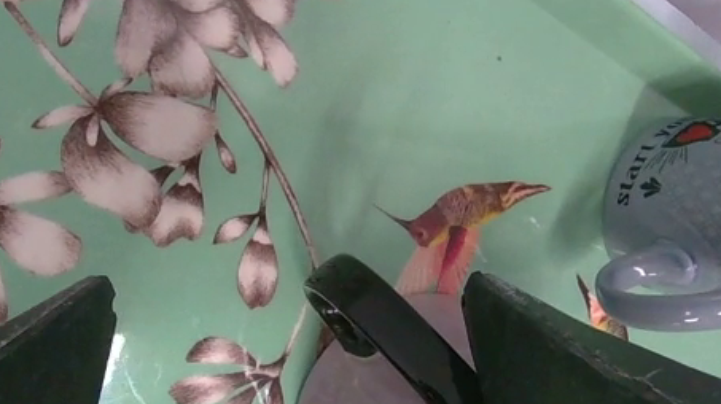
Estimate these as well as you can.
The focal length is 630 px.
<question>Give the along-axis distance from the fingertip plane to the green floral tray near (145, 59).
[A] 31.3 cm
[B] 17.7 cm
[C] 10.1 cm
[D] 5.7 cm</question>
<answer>[D] 5.7 cm</answer>
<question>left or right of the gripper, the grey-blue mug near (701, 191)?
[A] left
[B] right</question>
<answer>[B] right</answer>
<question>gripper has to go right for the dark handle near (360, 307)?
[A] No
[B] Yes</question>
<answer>[B] Yes</answer>
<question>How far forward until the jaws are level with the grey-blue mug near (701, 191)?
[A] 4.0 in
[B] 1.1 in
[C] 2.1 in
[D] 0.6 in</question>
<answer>[C] 2.1 in</answer>
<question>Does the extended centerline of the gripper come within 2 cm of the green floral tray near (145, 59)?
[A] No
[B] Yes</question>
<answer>[A] No</answer>
